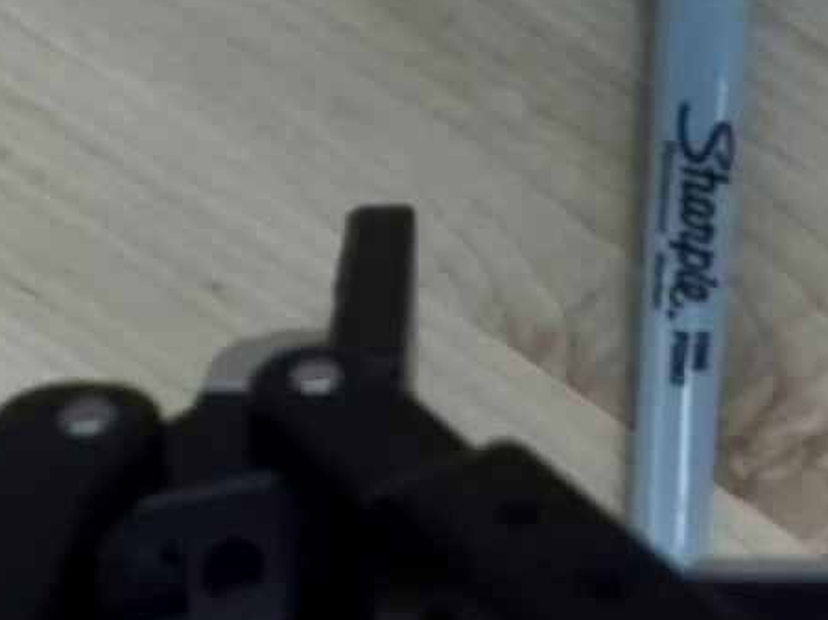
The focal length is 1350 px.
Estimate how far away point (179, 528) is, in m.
0.111
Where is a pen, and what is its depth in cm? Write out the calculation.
Pixel: (696, 202)
Opposite edges: (648, 71), (744, 76)
Apparent size = sqrt((744 - 648)**2 + (76 - 71)**2) = 96 px
Physical size ~ 1.3 cm
Depth = focal length * physical size / apparent size = 1350 * 1.3 / 96 = 18.3 cm
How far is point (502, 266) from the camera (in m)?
0.195
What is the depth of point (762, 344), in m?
0.192
